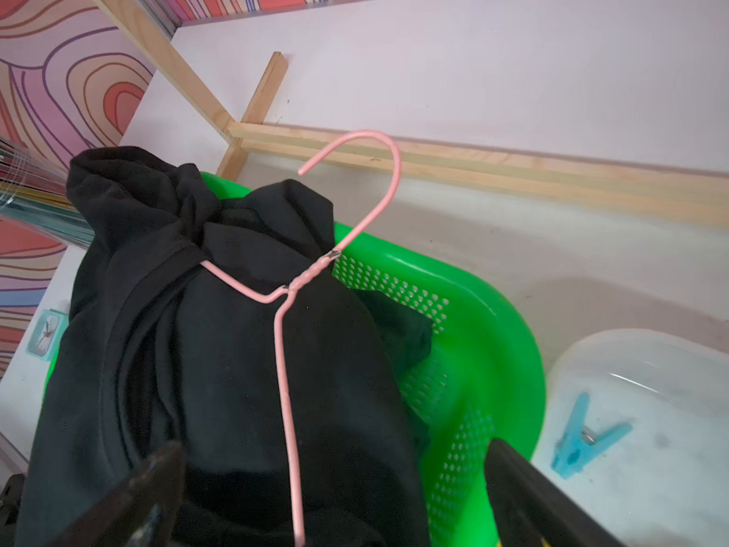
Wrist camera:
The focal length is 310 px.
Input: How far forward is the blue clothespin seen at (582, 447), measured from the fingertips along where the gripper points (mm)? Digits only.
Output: 88
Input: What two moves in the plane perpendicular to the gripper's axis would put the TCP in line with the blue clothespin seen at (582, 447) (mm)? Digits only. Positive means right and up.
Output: (175, -112)
